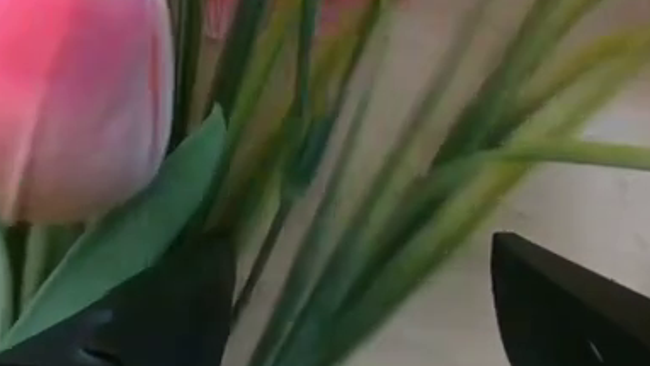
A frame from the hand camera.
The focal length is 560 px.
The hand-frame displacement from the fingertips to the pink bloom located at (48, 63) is 4.3 cm to the left, 4.2 cm up and 2.8 cm back.
